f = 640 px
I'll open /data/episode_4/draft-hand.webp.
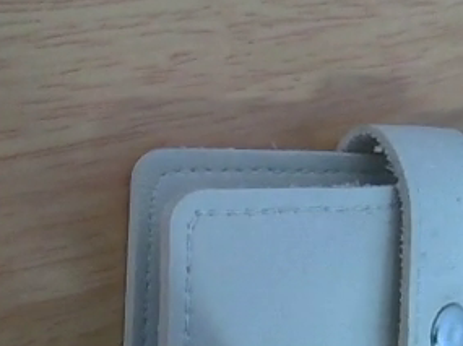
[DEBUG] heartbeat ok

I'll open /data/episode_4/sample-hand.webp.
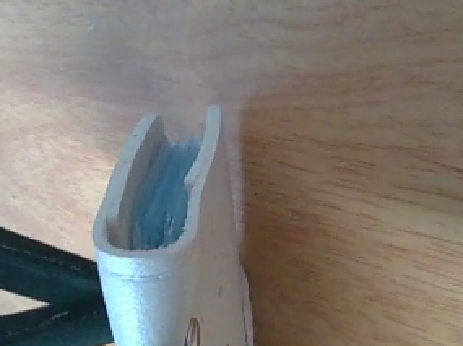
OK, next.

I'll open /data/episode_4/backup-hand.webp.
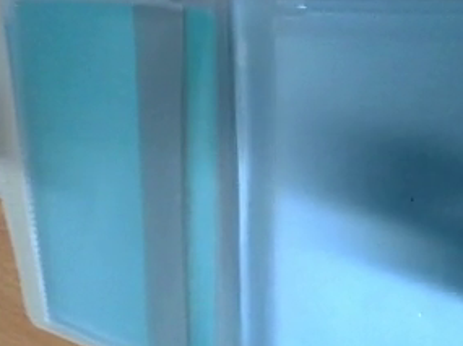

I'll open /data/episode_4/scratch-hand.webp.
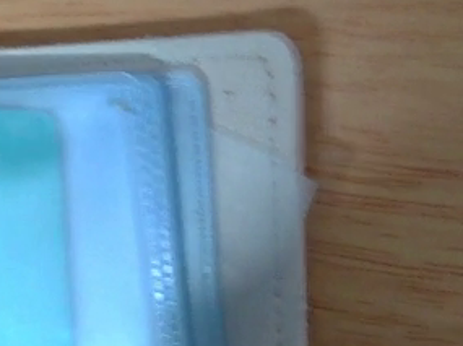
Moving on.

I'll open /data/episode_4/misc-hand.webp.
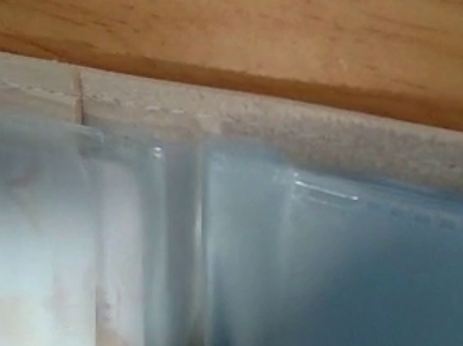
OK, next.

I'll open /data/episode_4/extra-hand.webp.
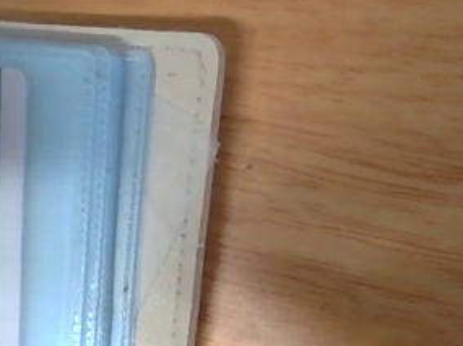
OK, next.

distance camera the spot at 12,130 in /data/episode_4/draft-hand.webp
around 8.8 cm
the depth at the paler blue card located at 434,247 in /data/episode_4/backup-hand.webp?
around 11.2 cm
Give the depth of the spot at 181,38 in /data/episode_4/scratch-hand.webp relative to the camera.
around 9.4 cm
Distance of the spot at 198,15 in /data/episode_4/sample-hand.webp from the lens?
around 15.6 cm
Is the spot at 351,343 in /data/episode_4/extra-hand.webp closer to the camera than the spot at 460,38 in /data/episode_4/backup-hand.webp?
no
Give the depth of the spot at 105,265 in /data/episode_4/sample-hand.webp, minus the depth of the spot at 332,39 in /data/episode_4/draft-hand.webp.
-4.3 cm
